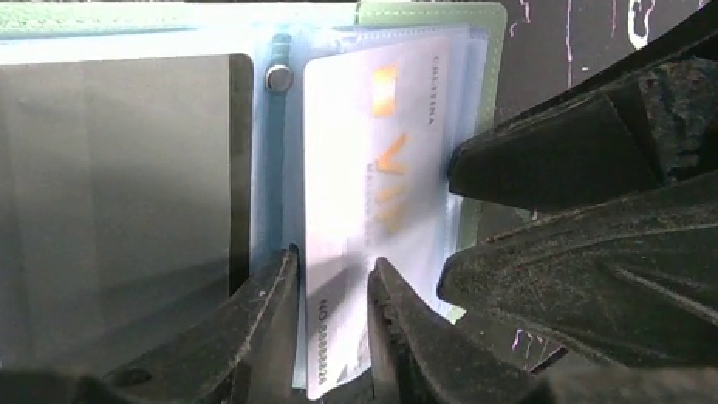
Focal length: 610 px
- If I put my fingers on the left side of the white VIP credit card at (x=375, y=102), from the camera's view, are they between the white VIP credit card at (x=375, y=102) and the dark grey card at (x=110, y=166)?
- yes
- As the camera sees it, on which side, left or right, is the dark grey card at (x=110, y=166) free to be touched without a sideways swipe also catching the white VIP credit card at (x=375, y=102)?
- left
